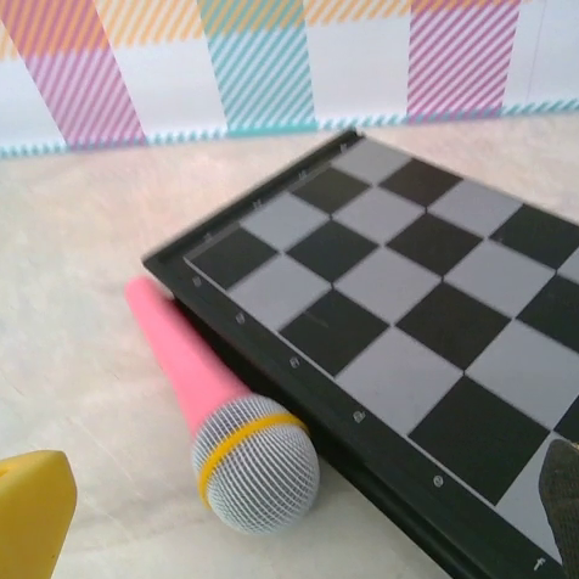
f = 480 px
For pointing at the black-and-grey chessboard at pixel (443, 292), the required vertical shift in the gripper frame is down.
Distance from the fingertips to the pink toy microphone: 13 cm.
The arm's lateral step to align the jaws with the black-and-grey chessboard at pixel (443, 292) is 7 cm right.
